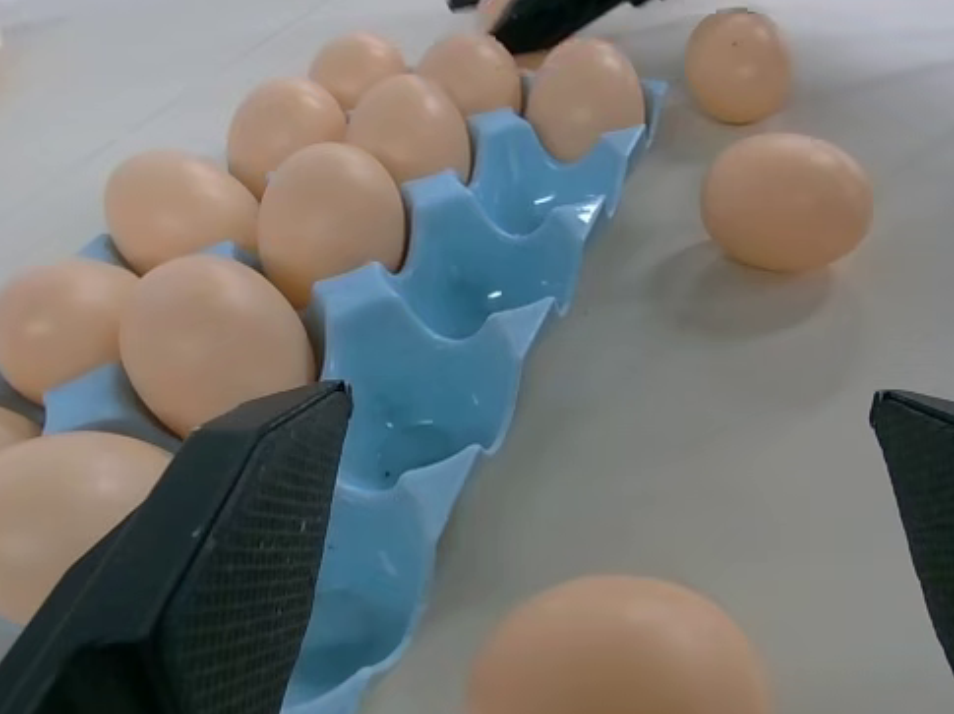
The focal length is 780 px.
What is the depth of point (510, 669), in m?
0.121
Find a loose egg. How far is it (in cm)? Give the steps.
Position in the image: (618, 693)
Opposite edges: (467, 703), (768, 703)
Size in pixels = 768 − 467 = 301 px
Real size ≈ 4.7 cm
Distance from the camera = focal length × real size ÷ size in pixels = 780 × 4.7 ÷ 301 = 12.2 cm
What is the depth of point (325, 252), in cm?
20.5
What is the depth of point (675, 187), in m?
0.277
